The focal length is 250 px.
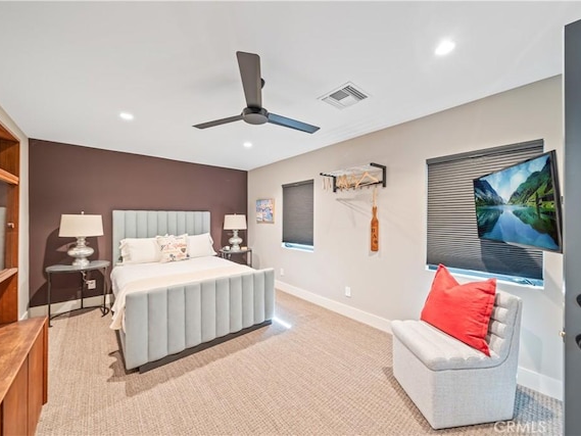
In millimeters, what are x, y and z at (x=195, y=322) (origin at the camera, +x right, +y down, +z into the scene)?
(-961, 1055, 2566)

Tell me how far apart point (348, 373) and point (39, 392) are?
7.39 feet

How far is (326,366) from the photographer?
237 cm

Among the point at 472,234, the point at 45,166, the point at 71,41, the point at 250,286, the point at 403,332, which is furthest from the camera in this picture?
the point at 45,166

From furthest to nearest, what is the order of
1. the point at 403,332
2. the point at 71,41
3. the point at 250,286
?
the point at 250,286 > the point at 403,332 > the point at 71,41

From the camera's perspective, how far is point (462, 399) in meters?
1.67

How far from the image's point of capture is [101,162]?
13.0ft

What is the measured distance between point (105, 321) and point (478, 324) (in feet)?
13.5

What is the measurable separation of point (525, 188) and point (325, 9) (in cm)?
163

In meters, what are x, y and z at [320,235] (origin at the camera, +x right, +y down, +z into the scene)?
(0.47, 0.27, 4.00)

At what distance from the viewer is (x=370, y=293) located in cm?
326

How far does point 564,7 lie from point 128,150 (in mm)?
4899

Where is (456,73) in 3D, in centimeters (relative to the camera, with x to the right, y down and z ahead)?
(126, -110, 193)

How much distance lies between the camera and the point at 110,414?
1.76 m

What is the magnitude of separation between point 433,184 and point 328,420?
2.37 metres

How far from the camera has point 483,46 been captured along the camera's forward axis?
5.37ft

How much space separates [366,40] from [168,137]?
279cm

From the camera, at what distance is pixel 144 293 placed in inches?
88.7

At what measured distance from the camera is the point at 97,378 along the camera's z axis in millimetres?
2148

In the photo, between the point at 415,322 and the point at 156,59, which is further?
the point at 415,322

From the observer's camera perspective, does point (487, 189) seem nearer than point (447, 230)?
Yes

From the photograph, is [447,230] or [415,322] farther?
[447,230]

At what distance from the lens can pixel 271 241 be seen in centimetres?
505
